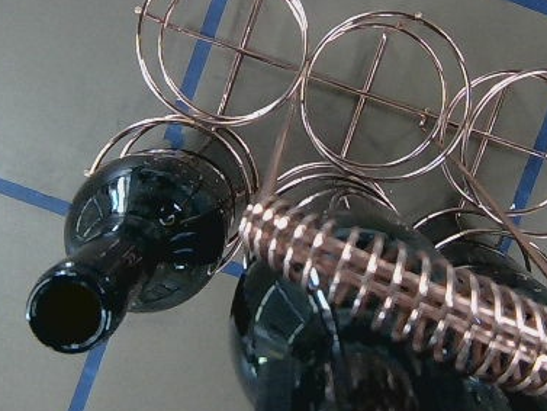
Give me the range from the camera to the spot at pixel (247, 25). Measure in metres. Looks like 0.44 m.
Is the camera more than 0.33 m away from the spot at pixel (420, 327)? no
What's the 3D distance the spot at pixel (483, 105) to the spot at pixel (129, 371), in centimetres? roughly 31 cm
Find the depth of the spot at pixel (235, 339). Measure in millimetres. The spot at pixel (235, 339) sits about 206 mm away.
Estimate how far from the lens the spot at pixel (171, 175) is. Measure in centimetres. About 30 cm.
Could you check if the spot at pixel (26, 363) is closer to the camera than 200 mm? no
